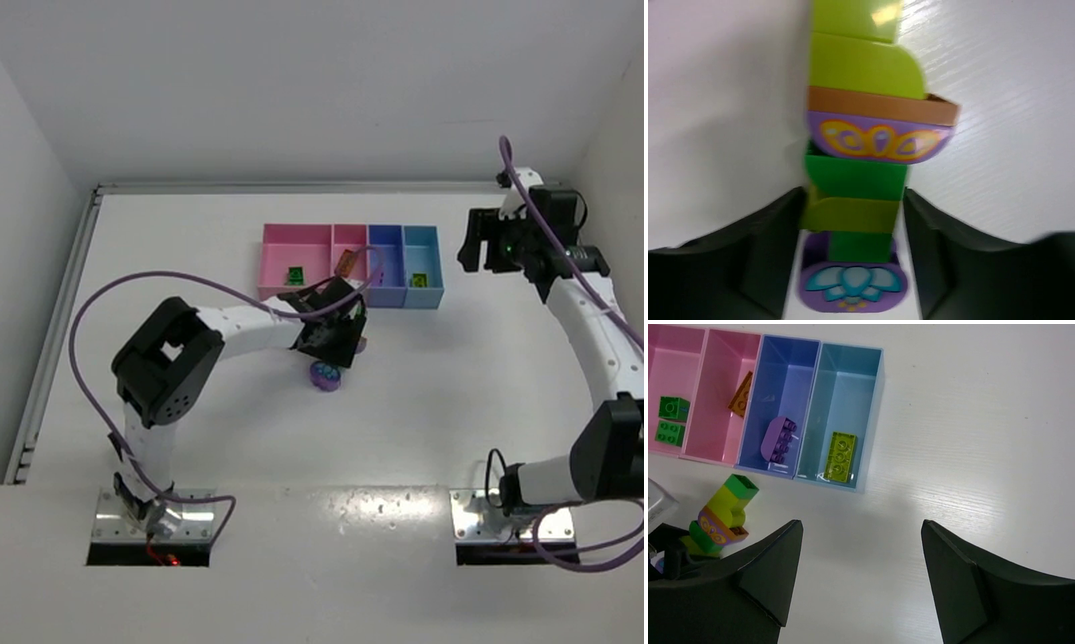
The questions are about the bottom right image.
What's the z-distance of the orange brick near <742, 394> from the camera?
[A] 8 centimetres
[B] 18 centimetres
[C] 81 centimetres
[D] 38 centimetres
D
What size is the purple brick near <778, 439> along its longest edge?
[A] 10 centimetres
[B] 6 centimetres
B
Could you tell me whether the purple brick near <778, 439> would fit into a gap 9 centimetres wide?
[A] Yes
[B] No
A
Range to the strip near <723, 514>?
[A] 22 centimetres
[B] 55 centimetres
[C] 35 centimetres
C
